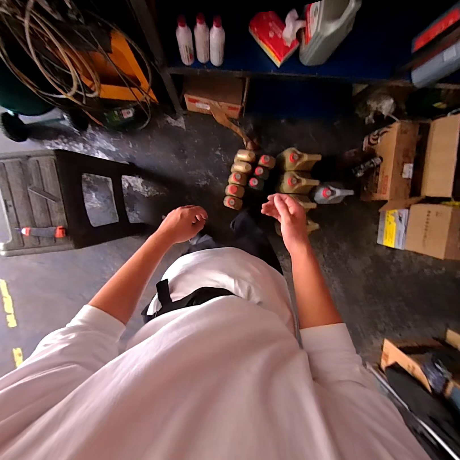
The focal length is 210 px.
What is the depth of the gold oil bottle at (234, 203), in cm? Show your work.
Edges: (223, 199), (242, 206)
Actual size ≈ 11.6 cm
Apparent size = sqrt((242 - 223)^2 + (206 - 199)^2) = 20 px
Distance from the camera = focal length * actual size / apparent size = 210 * 11.6 / 20 = 121.8 cm
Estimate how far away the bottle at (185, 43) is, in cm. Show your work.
Edges: (180, 14), (189, 66)
Actual size ≈ 18.2 cm
Apparent size = sqrt((189 - 180)^2 + (66 - 14)^2) = 53 px
Distance from the camera = focal length * actual size / apparent size = 210 * 18.2 / 53 = 72.1 cm
